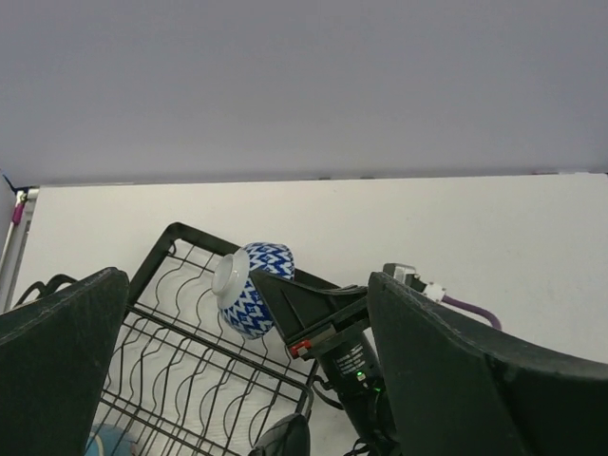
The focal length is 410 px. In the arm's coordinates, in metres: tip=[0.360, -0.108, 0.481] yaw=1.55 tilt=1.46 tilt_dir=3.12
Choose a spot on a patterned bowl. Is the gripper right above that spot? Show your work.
Patterned bowl: pixel (262, 256)
Going straight down, the gripper lands at: (233, 438)
Gap right in the image ~ 0.023 m
Gap up in the image ~ 0.158 m
Image right, in the arm's axes = (cos(yaw), sin(yaw)) = (cos(1.55), sin(1.55)) = (0.021, 1.000)
Image up, in the arm's axes = (-sin(yaw), cos(yaw)) = (-1.000, 0.021)
Move = gap right * image right + gap up * image up = 0.023 * (0.021, 1.000) + 0.158 * (-1.000, 0.021) = (-0.158, 0.026) m
New position = tip + move = (0.360, -0.108) + (-0.158, 0.026) = (0.202, -0.082) m
Length of the move = sqrt((-0.158)**2 + 0.026**2) = 0.160 m
Lined up (within 0.02 m)? 0.160 >= 0.02, so no
